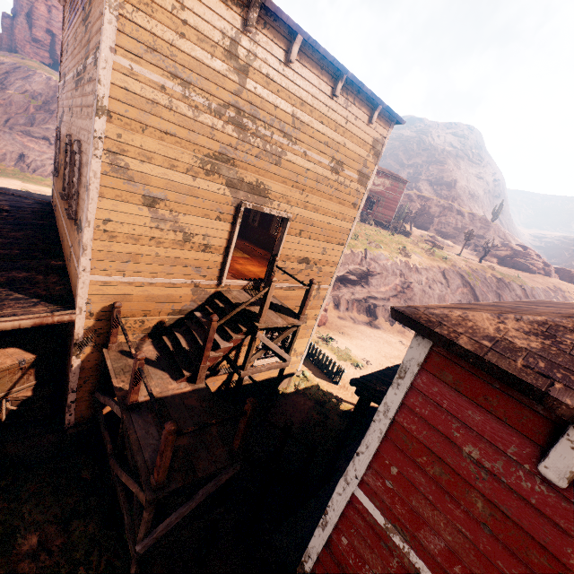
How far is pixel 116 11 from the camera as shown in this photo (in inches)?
179

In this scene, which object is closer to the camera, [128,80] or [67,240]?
[128,80]

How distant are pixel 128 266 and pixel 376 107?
8.27 m

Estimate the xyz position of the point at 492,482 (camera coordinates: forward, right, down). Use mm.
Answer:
(2322, 1665, 1586)

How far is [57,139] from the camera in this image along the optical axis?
406 inches

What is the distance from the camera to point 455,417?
2.54 meters

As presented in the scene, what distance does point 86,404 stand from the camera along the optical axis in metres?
7.11

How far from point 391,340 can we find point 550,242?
77898 mm

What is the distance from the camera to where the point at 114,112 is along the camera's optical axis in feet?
16.6

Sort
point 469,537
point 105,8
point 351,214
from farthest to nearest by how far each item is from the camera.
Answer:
point 351,214 > point 105,8 > point 469,537

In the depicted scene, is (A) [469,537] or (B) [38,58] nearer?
(A) [469,537]

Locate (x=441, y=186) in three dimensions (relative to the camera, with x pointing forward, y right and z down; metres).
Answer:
(62.66, 33.78, -21.83)

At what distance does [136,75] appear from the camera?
5.05 meters

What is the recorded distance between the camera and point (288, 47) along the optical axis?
6.42 meters

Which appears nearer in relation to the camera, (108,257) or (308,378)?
(108,257)

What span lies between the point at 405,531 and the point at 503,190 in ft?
301

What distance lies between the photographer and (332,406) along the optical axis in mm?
12445

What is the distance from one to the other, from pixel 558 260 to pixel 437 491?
287 ft

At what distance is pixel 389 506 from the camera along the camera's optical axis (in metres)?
2.95

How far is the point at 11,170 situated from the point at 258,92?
43969mm

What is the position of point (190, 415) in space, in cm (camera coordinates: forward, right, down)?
(554, -186, 248)

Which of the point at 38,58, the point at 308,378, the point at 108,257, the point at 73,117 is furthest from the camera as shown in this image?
the point at 38,58

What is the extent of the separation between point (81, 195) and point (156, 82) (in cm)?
284
